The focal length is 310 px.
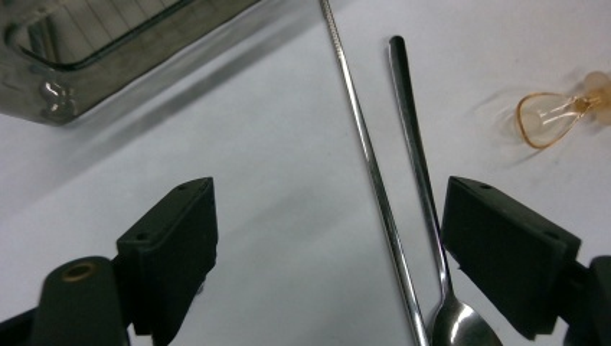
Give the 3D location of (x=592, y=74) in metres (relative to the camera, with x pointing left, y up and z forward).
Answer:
(-0.144, 0.050, 0.156)

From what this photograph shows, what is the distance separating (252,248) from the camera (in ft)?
0.504

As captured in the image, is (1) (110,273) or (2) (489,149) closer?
(1) (110,273)

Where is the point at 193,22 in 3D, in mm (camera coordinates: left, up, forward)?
(51, 69, 141)

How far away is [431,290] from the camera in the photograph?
0.155 metres

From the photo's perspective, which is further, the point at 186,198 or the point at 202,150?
the point at 202,150

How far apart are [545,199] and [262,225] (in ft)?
0.473

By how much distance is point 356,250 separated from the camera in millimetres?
155

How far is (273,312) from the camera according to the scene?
153mm

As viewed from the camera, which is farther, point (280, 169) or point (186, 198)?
point (280, 169)

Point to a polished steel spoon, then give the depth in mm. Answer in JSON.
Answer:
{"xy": [421, 188], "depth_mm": 157}

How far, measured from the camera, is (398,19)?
0.161 metres

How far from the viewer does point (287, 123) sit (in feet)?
0.516

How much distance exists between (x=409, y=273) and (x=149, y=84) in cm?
16.1

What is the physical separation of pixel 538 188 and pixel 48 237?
246 mm

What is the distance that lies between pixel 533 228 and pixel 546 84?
5.24 inches

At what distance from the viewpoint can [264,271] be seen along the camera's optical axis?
15.3cm

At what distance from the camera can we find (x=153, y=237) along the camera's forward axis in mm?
65
